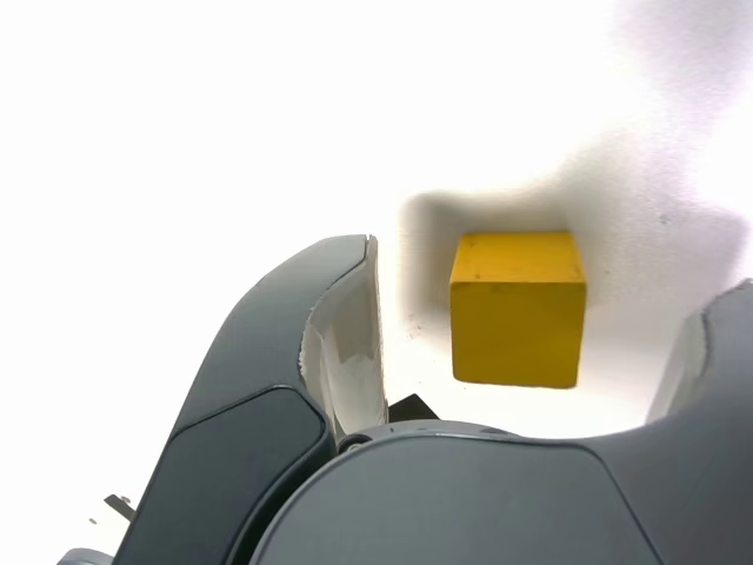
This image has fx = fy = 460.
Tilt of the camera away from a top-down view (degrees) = 32
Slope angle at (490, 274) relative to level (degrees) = 88
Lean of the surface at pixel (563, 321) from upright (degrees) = 88
